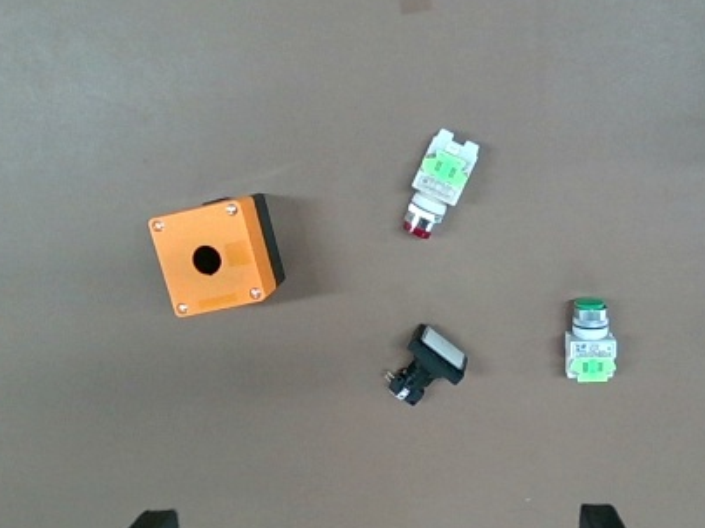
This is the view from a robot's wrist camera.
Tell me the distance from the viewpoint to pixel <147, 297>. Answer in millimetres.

around 592 millimetres

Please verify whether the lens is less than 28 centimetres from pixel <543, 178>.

no

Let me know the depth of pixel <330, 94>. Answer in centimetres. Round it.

around 53 centimetres

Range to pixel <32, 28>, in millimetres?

around 559 millimetres

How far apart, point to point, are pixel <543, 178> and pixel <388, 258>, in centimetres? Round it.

around 14 centimetres

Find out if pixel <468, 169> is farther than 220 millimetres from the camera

yes

